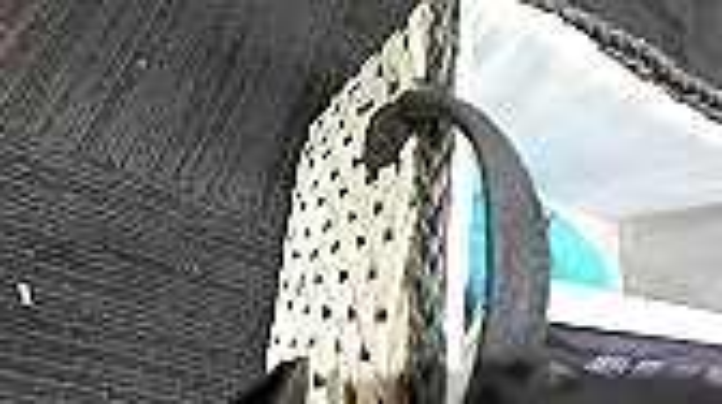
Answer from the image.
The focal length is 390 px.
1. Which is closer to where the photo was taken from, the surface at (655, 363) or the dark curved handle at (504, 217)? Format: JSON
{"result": "dark curved handle at (504, 217)"}
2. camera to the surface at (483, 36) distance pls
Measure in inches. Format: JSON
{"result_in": 7.5}
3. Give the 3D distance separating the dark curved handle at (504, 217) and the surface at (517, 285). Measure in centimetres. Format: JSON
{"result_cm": 1.6}
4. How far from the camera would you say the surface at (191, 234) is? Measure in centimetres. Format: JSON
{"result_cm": 25.7}
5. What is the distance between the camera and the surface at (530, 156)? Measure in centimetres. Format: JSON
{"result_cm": 30.5}
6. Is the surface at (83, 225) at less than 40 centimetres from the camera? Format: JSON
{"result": true}
